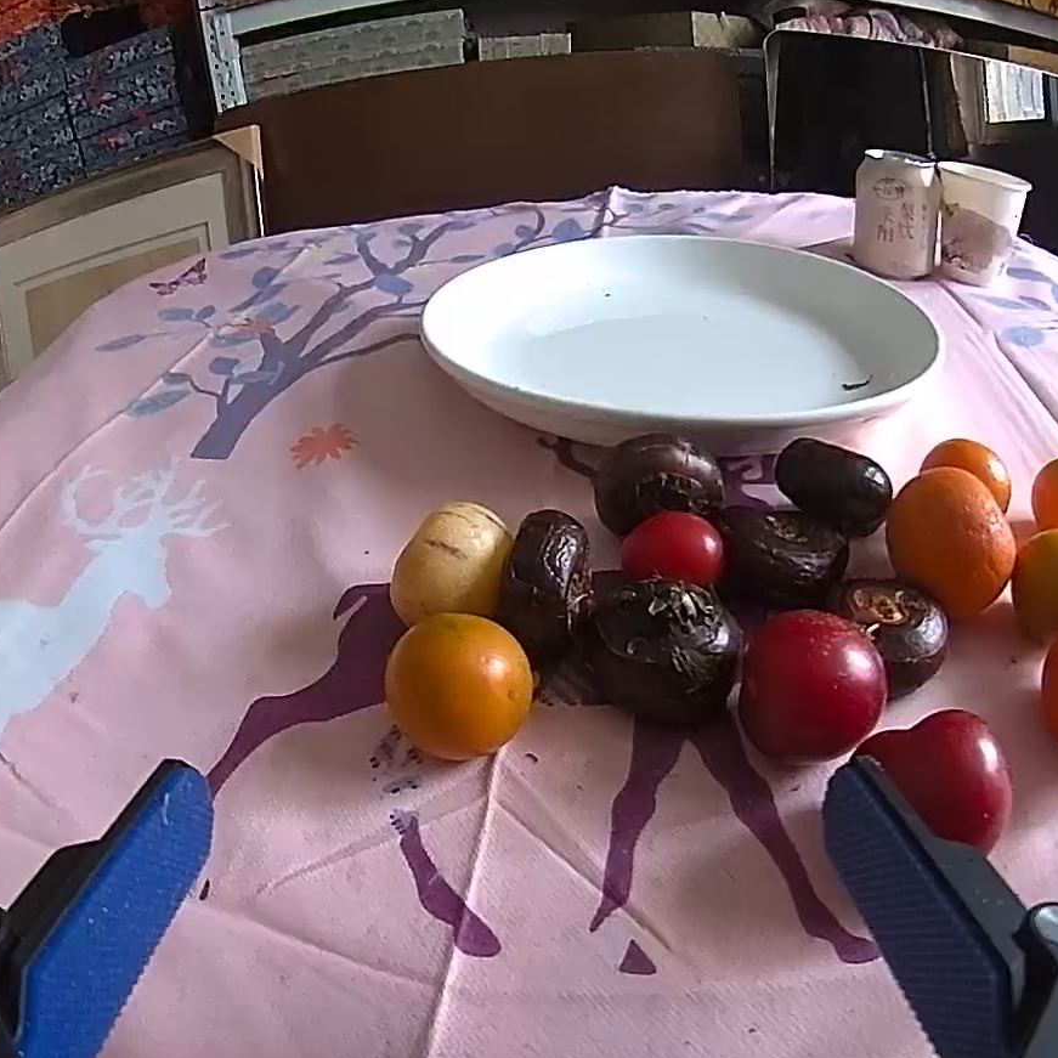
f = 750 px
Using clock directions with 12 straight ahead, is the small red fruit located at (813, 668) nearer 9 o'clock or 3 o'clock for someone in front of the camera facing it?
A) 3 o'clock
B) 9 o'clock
B)
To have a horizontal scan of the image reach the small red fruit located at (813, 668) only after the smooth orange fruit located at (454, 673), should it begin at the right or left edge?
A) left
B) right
A)
